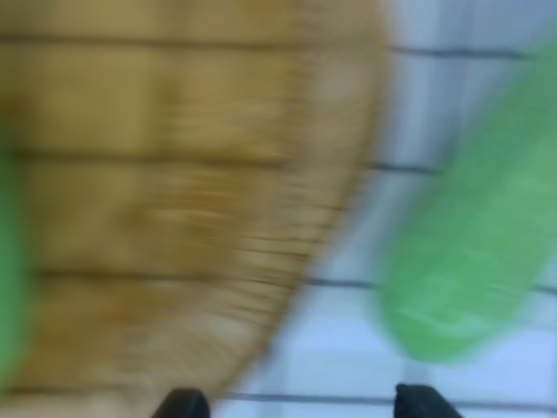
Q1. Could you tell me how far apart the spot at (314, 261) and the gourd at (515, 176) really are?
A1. 2.8 inches

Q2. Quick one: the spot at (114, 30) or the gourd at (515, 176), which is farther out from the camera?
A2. The spot at (114, 30)

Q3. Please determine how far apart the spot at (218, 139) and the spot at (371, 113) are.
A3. 2.1 inches

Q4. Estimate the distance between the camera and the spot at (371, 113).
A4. 10.0 inches

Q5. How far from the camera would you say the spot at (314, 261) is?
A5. 9.9 inches

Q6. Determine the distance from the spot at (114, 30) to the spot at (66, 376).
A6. 4.7 inches

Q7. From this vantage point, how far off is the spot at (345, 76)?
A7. 10.1 inches

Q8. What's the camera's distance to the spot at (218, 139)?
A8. 10.1 inches

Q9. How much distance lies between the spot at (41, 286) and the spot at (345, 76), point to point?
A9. 4.9 inches

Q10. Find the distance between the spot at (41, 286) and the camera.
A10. 10.0 inches

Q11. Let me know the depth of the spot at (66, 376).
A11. 9.9 inches

